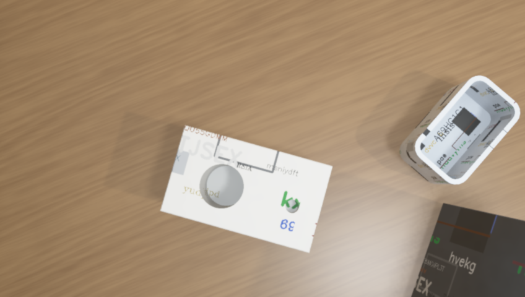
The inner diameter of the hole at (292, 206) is 0.8cm.
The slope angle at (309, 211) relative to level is 0°.
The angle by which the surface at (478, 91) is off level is 90°.
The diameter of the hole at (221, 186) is 2.7cm.
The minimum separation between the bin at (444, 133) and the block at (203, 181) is 5.6cm.
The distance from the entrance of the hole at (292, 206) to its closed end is 1.0cm.
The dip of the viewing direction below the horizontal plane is 86°.
